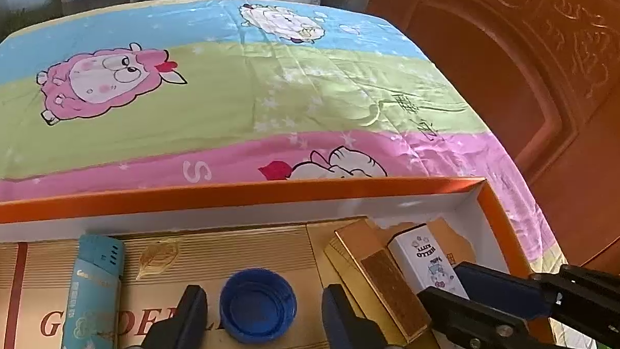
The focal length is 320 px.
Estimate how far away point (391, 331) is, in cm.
11.8
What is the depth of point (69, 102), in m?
0.19
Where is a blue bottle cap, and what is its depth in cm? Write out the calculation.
Position in the image: (258, 311)
Edge pixels: (219, 306), (297, 306)
Size in the image = 297 − 219 = 78 px
Physical size ≈ 3.1 cm
Depth = focal length × physical size / size in the image = 320 × 3.1 / 78 = 12.7 cm
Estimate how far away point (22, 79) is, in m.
0.20
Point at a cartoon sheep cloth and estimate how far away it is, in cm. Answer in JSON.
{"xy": [218, 82], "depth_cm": 21.8}
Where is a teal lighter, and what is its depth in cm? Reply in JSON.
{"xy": [94, 294], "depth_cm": 11.0}
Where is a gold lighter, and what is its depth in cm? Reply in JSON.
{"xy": [384, 284], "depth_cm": 12.5}
